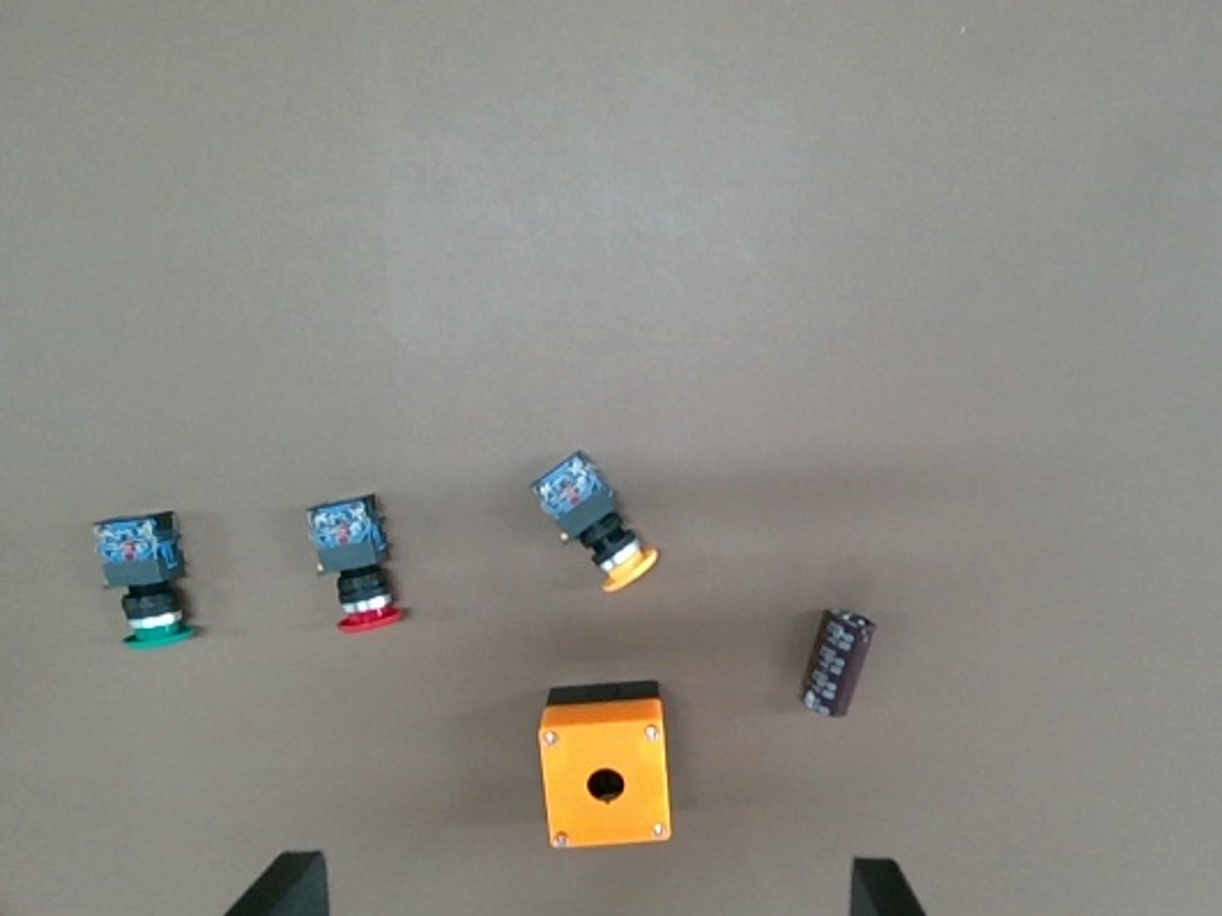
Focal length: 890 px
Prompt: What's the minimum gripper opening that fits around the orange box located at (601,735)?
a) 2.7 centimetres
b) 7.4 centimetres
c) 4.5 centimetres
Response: b

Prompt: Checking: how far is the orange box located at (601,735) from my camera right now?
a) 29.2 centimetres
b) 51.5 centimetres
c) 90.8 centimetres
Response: b

